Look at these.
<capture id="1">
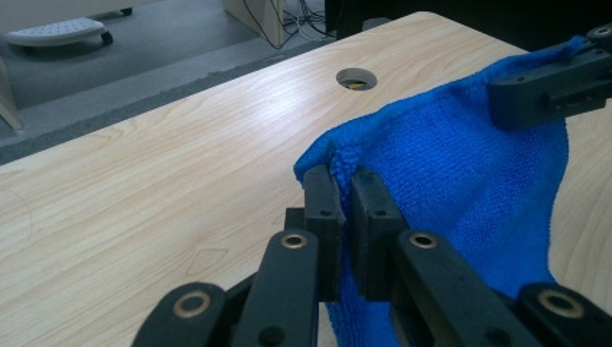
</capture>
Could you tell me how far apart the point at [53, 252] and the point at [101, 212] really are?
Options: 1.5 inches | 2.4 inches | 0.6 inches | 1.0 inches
1.5 inches
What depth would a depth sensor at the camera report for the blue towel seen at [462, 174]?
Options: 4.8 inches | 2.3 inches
4.8 inches
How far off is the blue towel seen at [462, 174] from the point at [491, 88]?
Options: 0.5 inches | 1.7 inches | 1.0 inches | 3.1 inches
1.7 inches
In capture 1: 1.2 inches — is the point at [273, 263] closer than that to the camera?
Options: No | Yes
No
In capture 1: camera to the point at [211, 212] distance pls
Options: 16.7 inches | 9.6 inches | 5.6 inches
9.6 inches
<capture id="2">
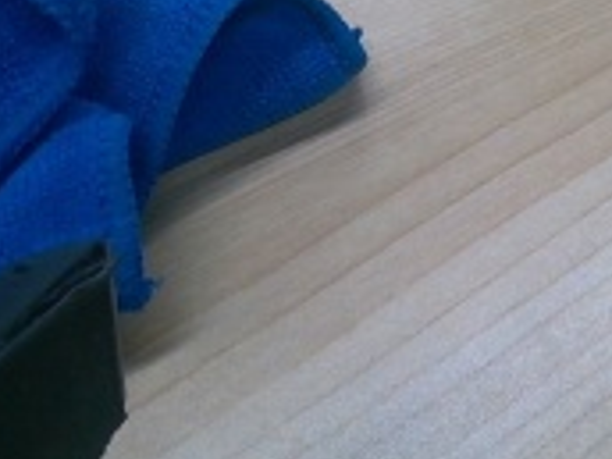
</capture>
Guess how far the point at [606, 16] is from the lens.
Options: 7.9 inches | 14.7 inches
7.9 inches
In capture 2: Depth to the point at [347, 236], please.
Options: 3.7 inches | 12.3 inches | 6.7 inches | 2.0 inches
6.7 inches
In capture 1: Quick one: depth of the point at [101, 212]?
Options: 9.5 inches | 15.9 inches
9.5 inches
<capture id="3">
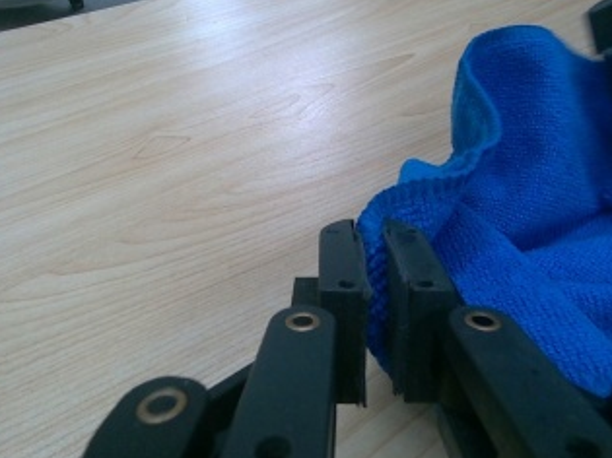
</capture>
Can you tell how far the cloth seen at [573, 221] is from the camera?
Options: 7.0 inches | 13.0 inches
7.0 inches
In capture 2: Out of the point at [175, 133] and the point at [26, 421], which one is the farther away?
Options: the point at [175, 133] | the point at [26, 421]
the point at [175, 133]
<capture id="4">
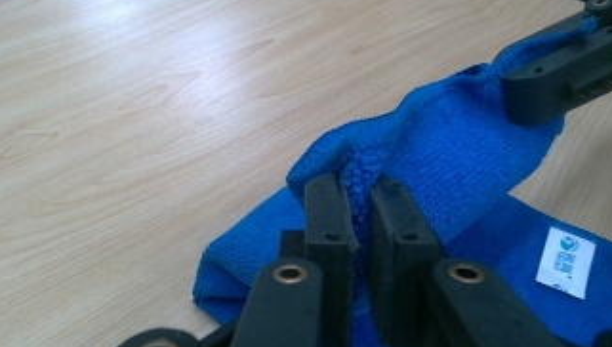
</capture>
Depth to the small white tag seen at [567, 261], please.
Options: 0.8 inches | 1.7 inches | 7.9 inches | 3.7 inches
7.9 inches
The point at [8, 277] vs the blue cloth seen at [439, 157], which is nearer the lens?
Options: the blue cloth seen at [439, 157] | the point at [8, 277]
the blue cloth seen at [439, 157]
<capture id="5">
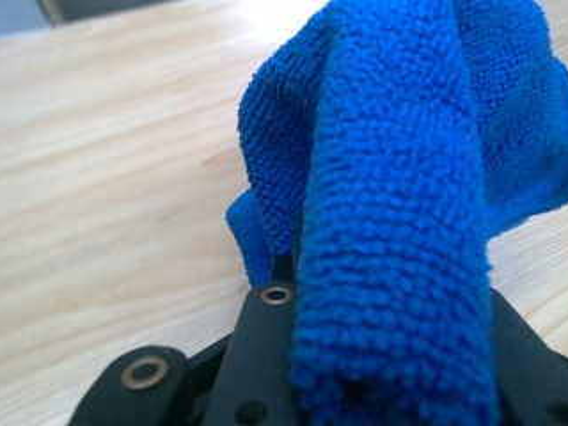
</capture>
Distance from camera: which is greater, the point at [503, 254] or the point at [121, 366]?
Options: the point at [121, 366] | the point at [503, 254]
the point at [503, 254]
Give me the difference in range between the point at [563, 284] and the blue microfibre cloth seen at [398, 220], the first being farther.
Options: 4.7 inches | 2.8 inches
4.7 inches
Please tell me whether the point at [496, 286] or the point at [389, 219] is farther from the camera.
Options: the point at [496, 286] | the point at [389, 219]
the point at [496, 286]
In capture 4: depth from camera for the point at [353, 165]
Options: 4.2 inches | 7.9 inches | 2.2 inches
4.2 inches
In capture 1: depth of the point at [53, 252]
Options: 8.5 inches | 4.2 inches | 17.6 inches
8.5 inches
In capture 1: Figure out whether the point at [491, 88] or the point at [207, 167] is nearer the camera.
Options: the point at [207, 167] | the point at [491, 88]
the point at [491, 88]
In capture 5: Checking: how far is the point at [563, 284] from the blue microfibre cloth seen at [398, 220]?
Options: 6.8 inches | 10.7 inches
6.8 inches
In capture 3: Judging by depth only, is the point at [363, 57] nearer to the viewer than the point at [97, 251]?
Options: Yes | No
No
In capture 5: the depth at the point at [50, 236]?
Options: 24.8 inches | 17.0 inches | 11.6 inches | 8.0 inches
8.0 inches
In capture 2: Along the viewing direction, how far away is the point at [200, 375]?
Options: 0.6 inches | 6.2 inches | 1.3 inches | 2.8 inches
6.2 inches
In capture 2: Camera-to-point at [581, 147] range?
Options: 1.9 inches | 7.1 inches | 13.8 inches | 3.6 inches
7.1 inches
